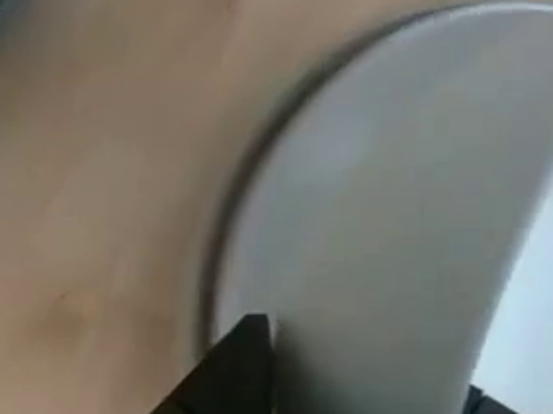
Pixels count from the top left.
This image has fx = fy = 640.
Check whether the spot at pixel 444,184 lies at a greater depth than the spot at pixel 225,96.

No

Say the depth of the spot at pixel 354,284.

About 84 mm

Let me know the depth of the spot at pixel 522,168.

About 69 mm

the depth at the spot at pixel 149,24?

About 238 mm

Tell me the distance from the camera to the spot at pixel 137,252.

About 234 mm

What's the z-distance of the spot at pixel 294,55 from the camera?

About 249 mm

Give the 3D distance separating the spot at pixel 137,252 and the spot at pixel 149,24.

About 85 mm

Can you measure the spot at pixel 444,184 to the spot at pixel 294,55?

About 179 mm

